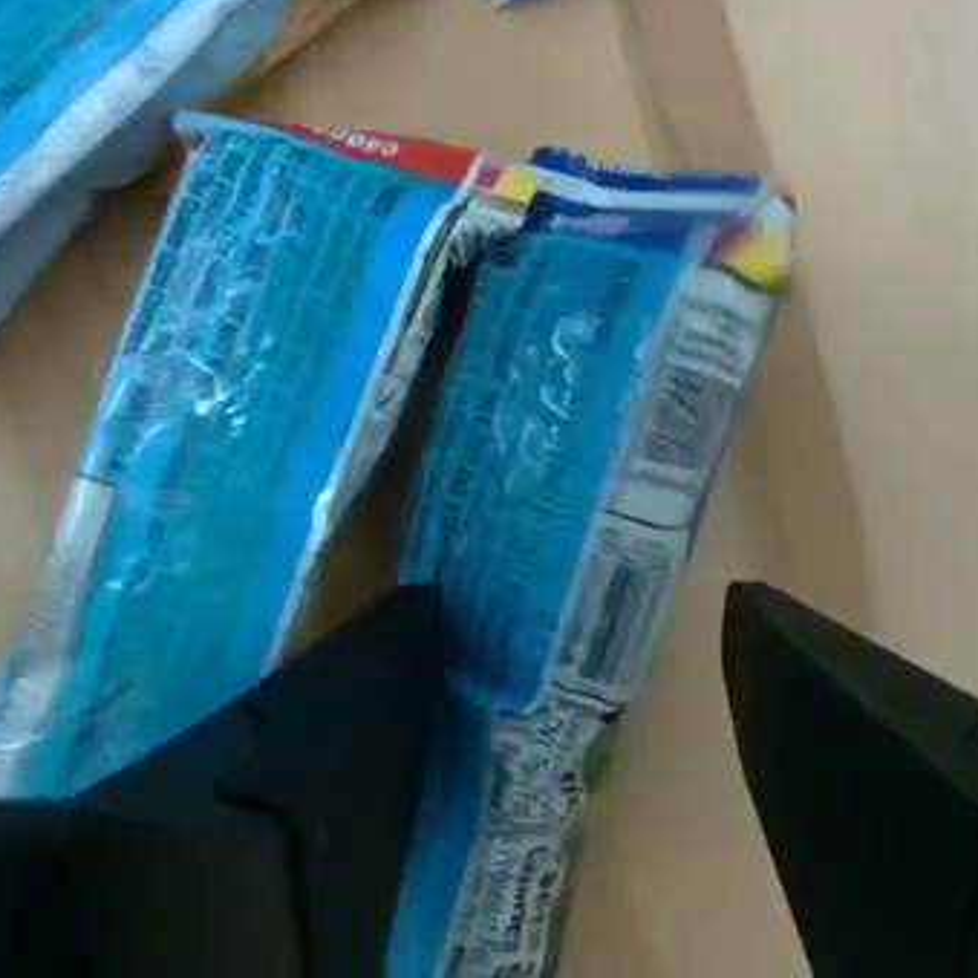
Could you estimate how far the blue bar seen at <595, 489> is from the fingertips of the gripper? From the end effector fingertips to the blue bar seen at <595, 489> it is 2.4 cm.
